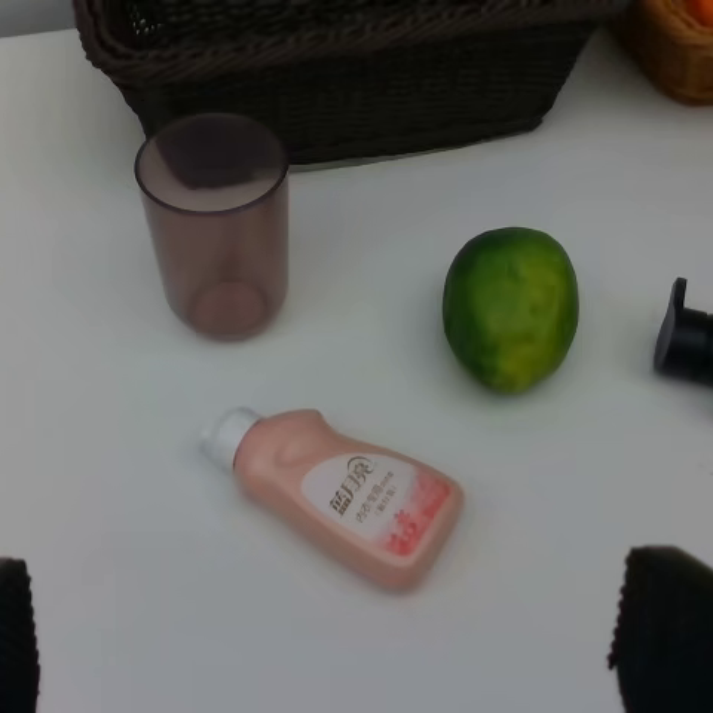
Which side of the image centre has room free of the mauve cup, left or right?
right

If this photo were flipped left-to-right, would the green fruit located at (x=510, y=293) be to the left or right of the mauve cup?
left

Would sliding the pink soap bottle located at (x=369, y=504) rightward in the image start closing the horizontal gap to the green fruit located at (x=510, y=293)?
yes

